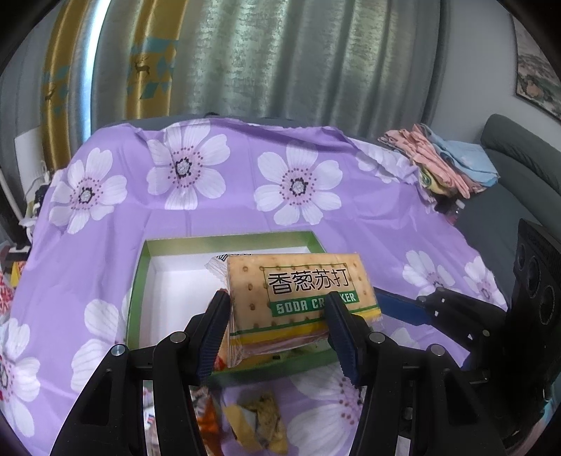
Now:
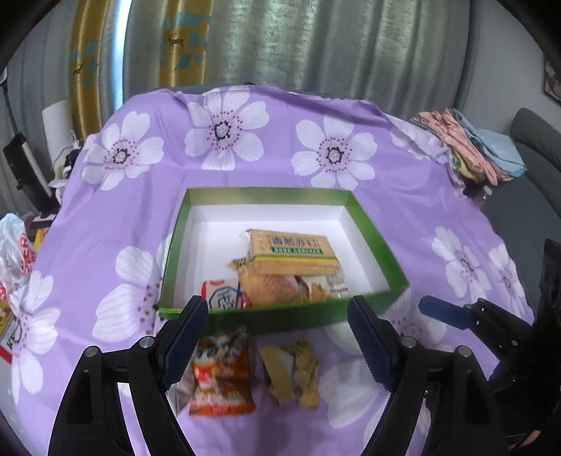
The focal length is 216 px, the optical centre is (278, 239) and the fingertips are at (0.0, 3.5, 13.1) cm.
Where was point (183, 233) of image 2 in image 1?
[143, 288]
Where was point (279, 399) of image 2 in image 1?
[248, 449]
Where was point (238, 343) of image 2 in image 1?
[201, 403]
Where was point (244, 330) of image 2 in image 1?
[205, 391]
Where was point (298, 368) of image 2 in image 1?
[261, 423]
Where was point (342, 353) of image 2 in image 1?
[308, 399]
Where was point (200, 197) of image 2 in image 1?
[158, 248]
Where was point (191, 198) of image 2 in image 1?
[150, 249]
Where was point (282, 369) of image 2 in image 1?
[245, 425]
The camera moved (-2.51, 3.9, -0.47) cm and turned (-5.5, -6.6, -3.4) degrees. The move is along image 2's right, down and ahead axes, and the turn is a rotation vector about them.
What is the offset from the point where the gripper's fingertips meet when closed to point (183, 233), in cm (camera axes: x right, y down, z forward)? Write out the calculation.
In image 1: (143, 288)
Lens distortion: too large to triangulate
Depth ≈ 26.8 cm
Right of the camera ≈ -12.7 cm
Down from the camera ≈ -0.8 cm
Offset = (right, down, depth) - fingertips = (-12.7, -0.8, 26.8) - (0.0, 3.5, 13.1) = (-12.7, -4.3, 13.7) cm
Is that point where the fingertips would close? no
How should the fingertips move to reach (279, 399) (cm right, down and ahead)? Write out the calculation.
In image 1: (248, 449)
Lens distortion: too large to triangulate
Depth ≈ 15.5 cm
Right of the camera ≈ 0.1 cm
Down from the camera ≈ 14.2 cm
Offset = (right, down, depth) - fingertips = (0.1, 14.2, 15.5) - (0.0, 3.5, 13.1) = (0.1, 10.7, 2.4) cm
Is that point where the fingertips would close? no
